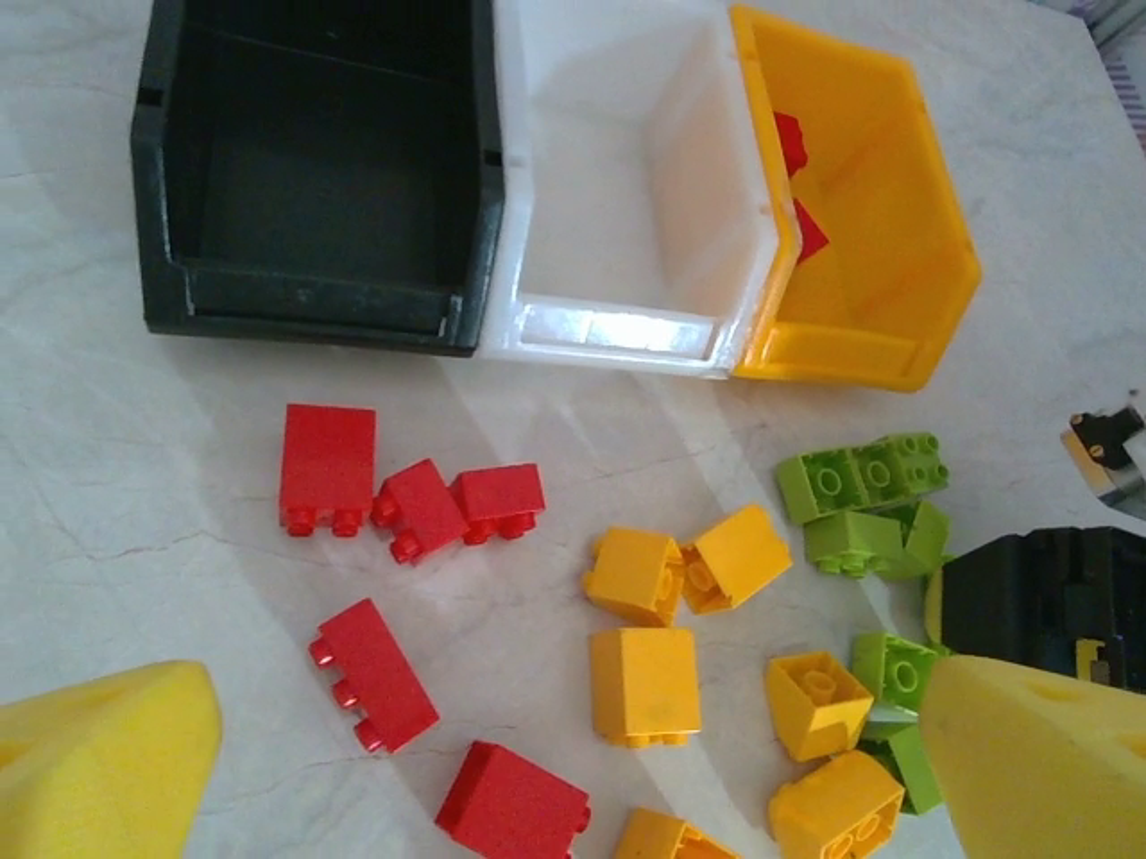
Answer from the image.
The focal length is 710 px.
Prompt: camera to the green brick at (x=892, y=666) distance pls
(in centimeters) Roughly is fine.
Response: About 32 centimeters

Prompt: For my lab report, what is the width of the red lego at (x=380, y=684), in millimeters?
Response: About 26 millimeters

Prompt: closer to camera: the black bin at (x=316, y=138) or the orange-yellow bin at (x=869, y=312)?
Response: The black bin

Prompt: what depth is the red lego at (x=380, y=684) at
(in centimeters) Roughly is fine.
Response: About 23 centimeters

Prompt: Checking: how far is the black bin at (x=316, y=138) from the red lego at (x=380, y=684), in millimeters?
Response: About 247 millimeters

